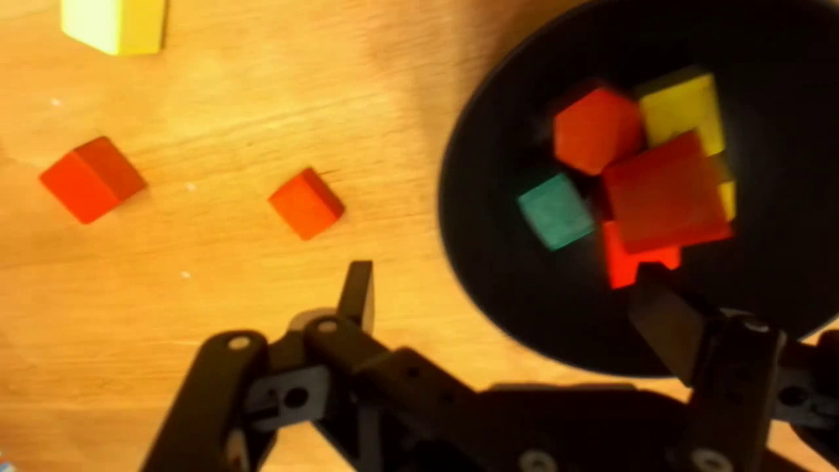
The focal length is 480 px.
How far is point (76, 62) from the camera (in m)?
0.27
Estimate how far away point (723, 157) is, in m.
0.22
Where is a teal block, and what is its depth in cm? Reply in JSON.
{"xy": [555, 211], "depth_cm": 22.5}
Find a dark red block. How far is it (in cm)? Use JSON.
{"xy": [664, 193], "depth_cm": 19.1}
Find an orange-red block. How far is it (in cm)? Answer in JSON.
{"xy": [596, 130], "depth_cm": 21.1}
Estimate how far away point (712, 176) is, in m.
0.18
